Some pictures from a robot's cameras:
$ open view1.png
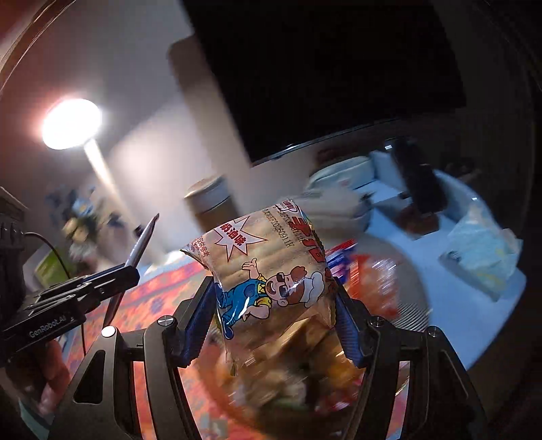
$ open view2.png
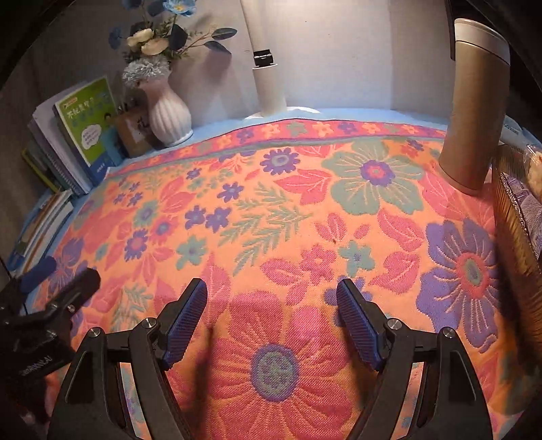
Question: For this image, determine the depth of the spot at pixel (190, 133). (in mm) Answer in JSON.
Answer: {"estimate_mm": 416}

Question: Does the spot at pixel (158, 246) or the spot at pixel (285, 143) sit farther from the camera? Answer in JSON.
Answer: {"estimate": "spot at pixel (285, 143)"}

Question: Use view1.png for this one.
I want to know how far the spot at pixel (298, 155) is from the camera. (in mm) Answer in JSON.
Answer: {"estimate_mm": 556}

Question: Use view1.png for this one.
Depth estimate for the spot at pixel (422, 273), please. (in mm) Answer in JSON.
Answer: {"estimate_mm": 249}

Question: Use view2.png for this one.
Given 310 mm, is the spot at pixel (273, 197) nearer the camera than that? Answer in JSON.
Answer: {"estimate": true}

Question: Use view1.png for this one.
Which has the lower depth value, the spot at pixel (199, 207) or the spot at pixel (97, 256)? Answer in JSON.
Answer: {"estimate": "spot at pixel (199, 207)"}

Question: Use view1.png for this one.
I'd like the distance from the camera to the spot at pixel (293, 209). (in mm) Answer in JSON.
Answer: {"estimate_mm": 134}

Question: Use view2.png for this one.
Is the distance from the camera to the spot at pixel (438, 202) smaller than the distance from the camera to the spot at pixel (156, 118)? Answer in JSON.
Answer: {"estimate": true}

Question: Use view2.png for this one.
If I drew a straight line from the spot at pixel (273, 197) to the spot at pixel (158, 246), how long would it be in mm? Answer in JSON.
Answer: {"estimate_mm": 129}

